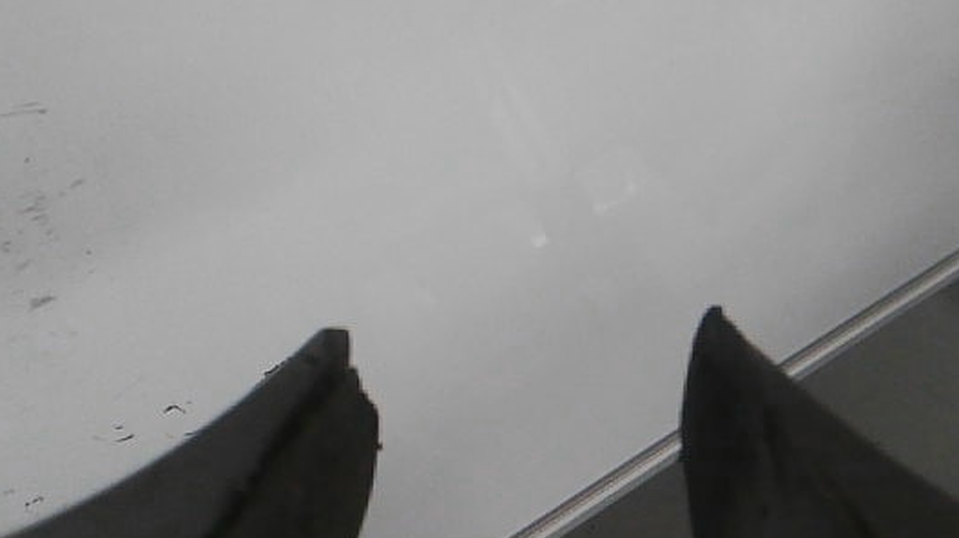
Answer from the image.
**How far left or right should I steer the arm to line up with the whiteboard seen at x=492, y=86? (Unit: m)**
It comes to 0.011 meters to the left.

**How deep is the whiteboard relative to the fingertips, in the gripper's pointing direction? (Unit: m)**
Looks like 0.225 meters.

